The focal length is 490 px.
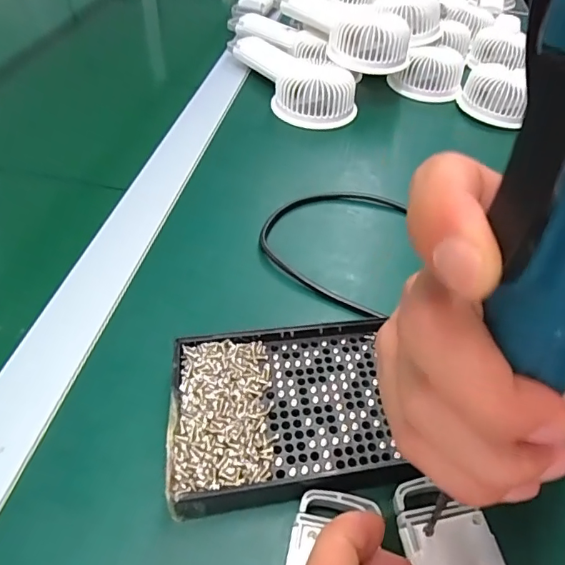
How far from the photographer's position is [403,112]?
0.528 m

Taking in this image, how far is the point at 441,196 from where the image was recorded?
0.367 ft

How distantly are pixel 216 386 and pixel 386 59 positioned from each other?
1.271ft

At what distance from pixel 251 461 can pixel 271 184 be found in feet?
0.823

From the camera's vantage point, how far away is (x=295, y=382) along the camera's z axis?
0.279 metres

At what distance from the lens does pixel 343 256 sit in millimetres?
368

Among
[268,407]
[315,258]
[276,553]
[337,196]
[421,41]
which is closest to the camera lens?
[276,553]

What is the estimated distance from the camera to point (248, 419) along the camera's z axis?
25.9 centimetres

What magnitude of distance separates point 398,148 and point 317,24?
0.178 metres

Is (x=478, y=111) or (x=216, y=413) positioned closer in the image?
(x=216, y=413)

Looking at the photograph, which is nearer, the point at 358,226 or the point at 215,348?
the point at 215,348

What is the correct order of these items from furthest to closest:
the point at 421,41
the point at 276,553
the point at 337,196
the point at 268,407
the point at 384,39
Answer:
the point at 421,41 → the point at 384,39 → the point at 337,196 → the point at 268,407 → the point at 276,553

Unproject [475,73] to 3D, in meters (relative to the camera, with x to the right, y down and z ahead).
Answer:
(0.215, -0.234, 0.512)

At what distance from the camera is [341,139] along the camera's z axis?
1.567 feet

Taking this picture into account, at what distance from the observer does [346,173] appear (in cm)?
43.9

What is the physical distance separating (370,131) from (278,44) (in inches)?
6.47

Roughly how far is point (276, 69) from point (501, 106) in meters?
0.246

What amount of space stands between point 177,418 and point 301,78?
0.357 m

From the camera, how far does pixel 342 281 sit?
0.353m

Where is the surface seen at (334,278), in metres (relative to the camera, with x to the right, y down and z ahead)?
(0.039, -0.003, 0.352)

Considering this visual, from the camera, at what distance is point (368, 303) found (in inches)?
13.25

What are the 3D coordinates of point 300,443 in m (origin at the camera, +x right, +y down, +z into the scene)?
(0.010, 0.082, 0.255)
